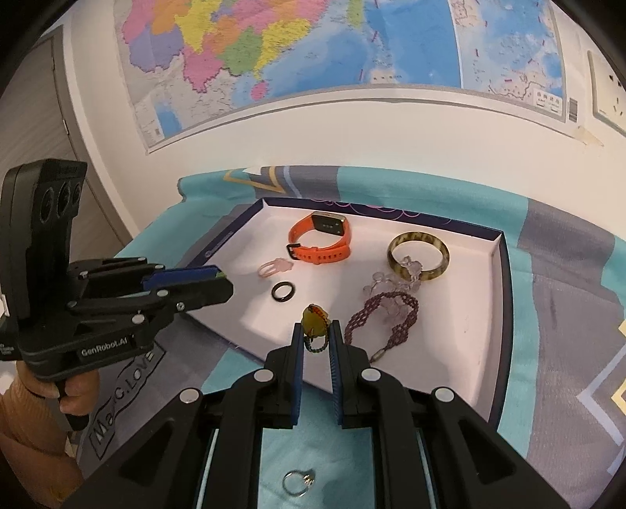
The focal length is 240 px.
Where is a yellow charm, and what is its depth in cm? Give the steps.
Location: (313, 321)
Opposite edges: (315, 304), (315, 353)
Size in the image = 353 - 304 = 49 px
Actual size: about 2.7 cm
Distance from the camera = focal length * actual size / size in the image = 240 * 2.7 / 49 = 13.2 cm
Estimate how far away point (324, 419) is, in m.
0.137
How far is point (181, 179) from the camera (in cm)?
49.8
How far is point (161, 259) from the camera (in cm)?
31.9
